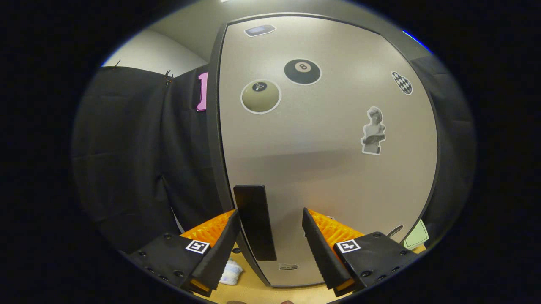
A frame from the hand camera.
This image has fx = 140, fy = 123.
The spot at pixel (181,92) closer than the cabinet door seen at (330,169)?
Options: Yes | No

No

What is the distance between the camera and the door handle seen at (254,221)?
Options: 5.5 cm | 15.3 cm | 3.3 cm | 9.2 cm

15.3 cm

In the actual world, the cabinet door seen at (330,169) is how far from the door handle seen at (254,221)?
Options: 21.7 cm | 72.8 cm | 39.7 cm | 11.9 cm

11.9 cm

Which one is deeper in the image, the spot at pixel (268,89) or the spot at pixel (312,244)?
Options: the spot at pixel (312,244) | the spot at pixel (268,89)

the spot at pixel (268,89)

Say the depth of the spot at pixel (276,229).
Options: 15.5 cm | 23.1 cm

15.5 cm

If I'm looking through this camera, how far away is the spot at pixel (250,136)?
Options: 33.1 cm | 21.9 cm | 49.8 cm | 14.6 cm

14.6 cm

